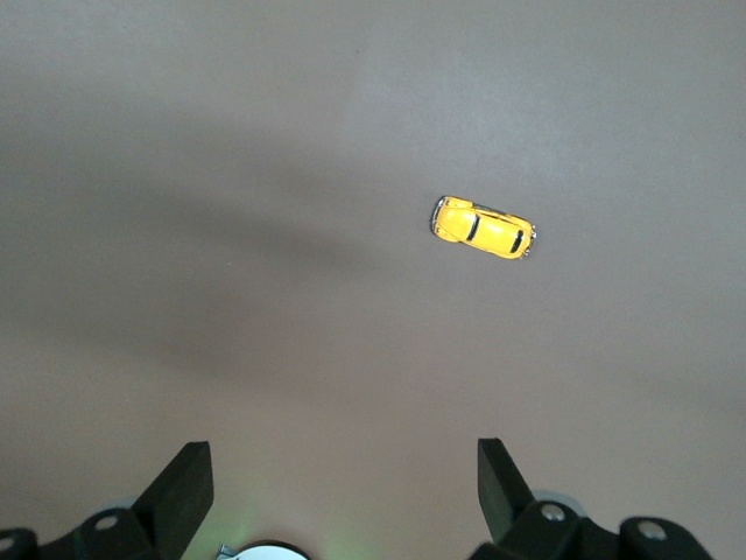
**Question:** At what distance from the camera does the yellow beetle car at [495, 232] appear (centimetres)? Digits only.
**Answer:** 46.7

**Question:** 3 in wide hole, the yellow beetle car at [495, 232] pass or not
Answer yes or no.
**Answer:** yes

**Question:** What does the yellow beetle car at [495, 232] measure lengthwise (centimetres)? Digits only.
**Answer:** 11.2

